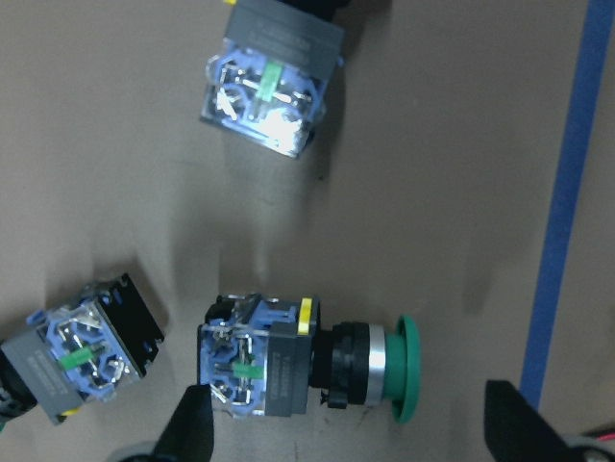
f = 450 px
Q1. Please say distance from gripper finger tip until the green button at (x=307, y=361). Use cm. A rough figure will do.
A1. My estimate: 2 cm.

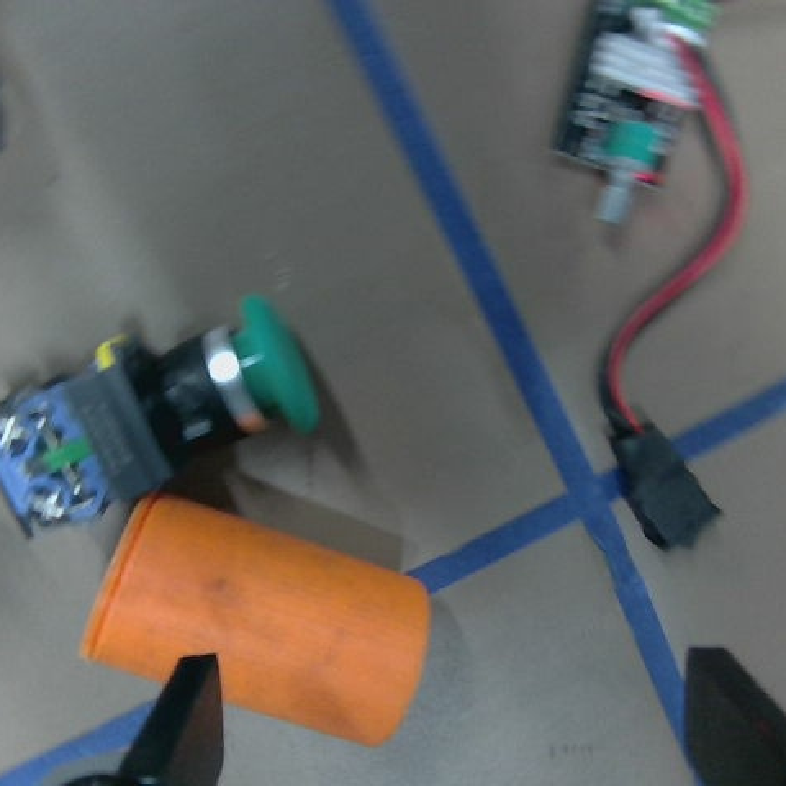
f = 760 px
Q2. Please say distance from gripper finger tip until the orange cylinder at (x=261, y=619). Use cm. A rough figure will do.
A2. My estimate: 5 cm.

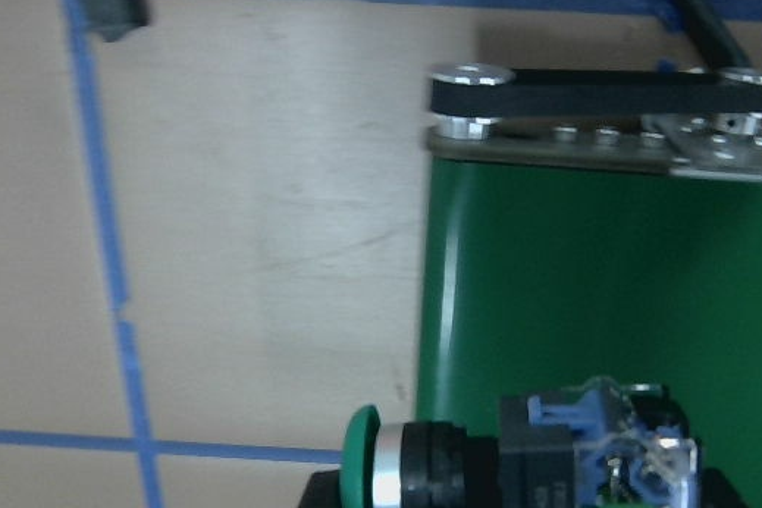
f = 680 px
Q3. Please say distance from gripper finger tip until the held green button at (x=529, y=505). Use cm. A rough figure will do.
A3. My estimate: 3 cm.

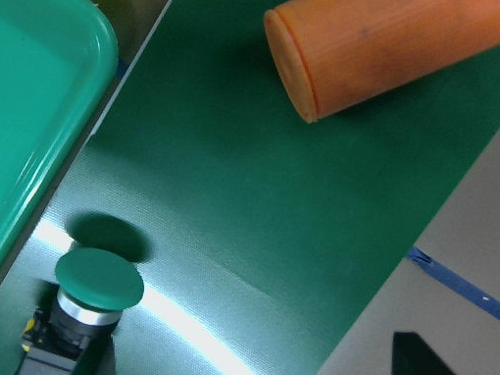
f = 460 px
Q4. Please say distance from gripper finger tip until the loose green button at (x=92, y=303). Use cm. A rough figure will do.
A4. My estimate: 7 cm.

